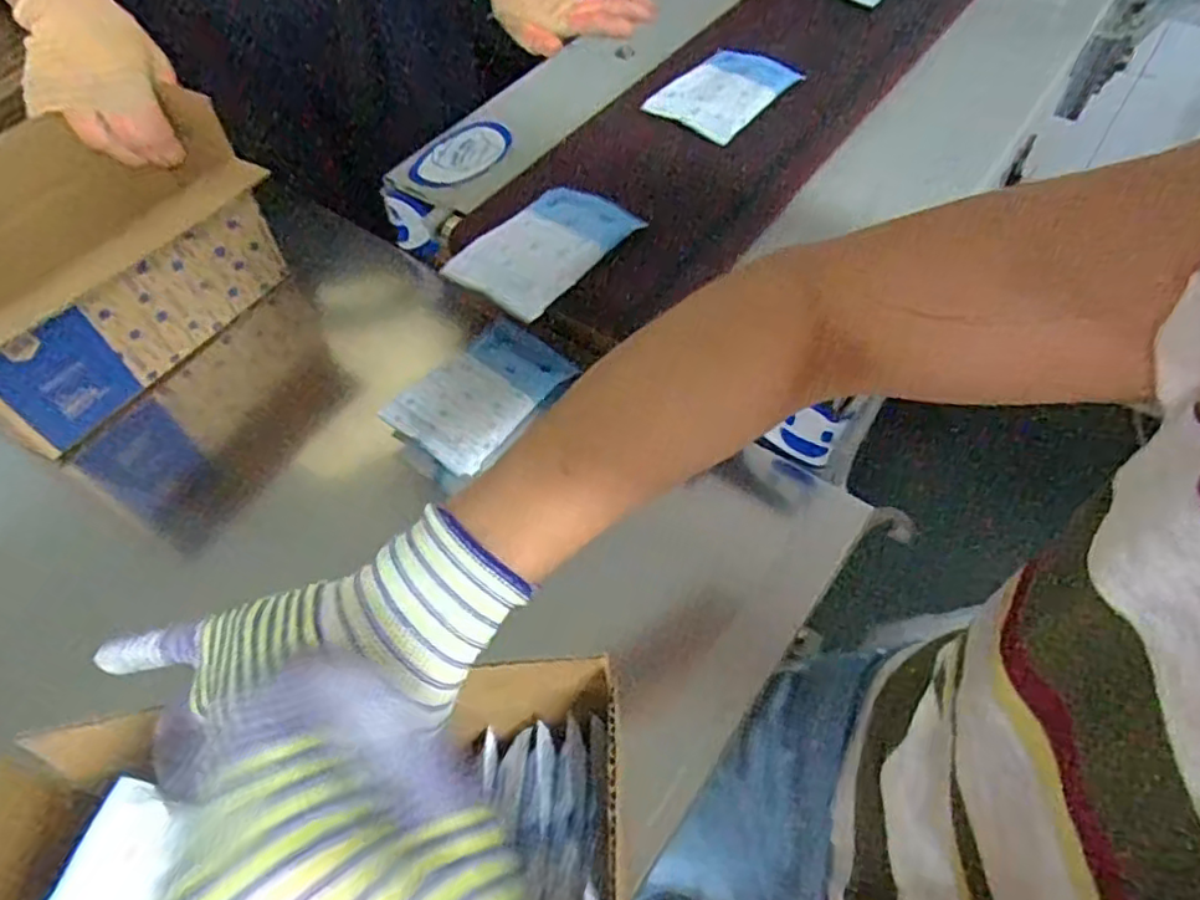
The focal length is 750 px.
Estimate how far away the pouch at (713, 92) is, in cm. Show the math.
Endpoints: (641, 110), (804, 75)
Real span: about 15.0 cm
Span in the image = sqrt((804 - 641)^2 + (110 - 75)^2) = 167 px
Distance = focal length * real span / span in the image = 750 * 15.0 / 167 = 67.4 cm
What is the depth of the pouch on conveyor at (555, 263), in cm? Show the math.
Endpoints: (440, 272), (645, 224)
Real span: about 15.5 cm
Span in the image = sqrt((645 - 440)^2 + (272 - 224)^2) = 211 px
Distance = focal length * real span / span in the image = 750 * 15.5 / 211 = 55.1 cm
